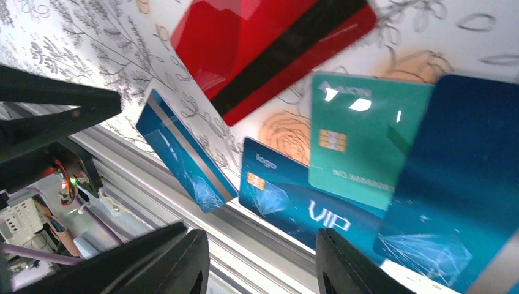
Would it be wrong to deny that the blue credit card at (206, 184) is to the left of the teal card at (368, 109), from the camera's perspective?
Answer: yes
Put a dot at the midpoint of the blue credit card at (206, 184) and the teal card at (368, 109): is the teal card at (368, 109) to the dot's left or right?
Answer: right
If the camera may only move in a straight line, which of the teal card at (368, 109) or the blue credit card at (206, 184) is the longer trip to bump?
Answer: the blue credit card
